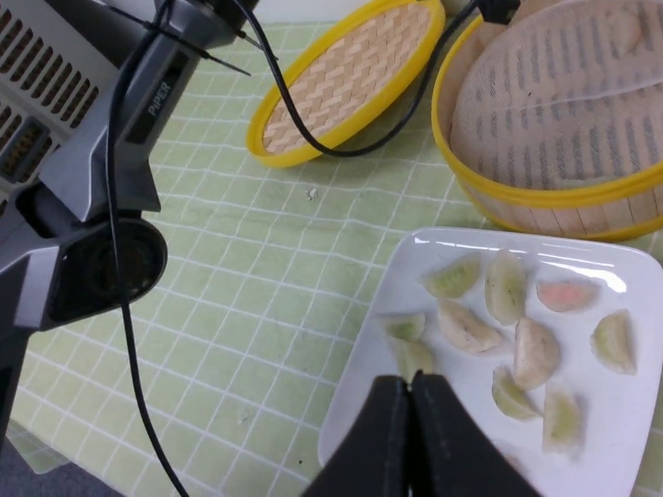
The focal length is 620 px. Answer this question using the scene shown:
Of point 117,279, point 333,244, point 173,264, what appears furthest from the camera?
point 173,264

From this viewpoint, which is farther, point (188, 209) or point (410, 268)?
point (188, 209)

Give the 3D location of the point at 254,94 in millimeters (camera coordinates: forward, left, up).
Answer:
(845, 101, 204)

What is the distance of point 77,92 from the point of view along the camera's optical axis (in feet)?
3.188

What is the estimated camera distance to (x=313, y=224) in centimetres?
66.6

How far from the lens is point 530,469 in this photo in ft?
1.418

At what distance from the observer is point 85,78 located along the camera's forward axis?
97.9cm

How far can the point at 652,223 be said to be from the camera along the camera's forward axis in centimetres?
46.7

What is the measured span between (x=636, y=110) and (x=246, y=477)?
45.7 cm

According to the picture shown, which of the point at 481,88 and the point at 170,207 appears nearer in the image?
the point at 481,88

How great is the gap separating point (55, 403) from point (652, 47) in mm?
704

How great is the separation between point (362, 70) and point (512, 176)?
272 millimetres

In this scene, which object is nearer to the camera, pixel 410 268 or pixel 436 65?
pixel 410 268

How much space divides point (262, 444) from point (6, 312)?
10.15 inches

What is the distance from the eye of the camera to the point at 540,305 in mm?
485

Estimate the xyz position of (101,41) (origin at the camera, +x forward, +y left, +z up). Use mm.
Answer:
(1066, 371, 337)

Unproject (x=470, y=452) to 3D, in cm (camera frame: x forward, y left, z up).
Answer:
(8.4, -1.9, -2.8)

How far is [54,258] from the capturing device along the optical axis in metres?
0.368

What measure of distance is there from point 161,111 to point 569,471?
357mm

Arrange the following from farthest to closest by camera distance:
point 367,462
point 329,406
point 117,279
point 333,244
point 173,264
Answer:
point 173,264 → point 333,244 → point 329,406 → point 117,279 → point 367,462

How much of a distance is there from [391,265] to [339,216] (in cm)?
11.6

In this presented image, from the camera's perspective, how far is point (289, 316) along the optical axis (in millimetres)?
618

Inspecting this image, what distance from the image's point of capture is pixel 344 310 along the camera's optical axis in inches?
23.14
